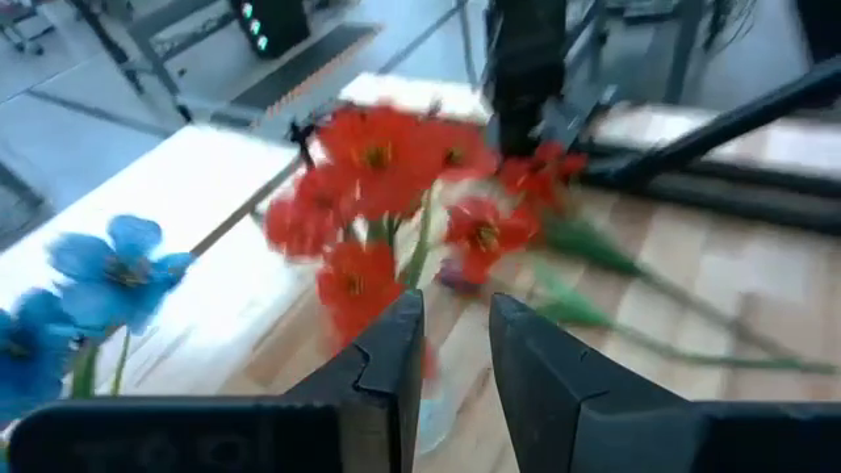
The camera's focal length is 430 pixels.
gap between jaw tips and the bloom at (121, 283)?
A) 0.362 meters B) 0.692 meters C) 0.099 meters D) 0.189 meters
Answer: C
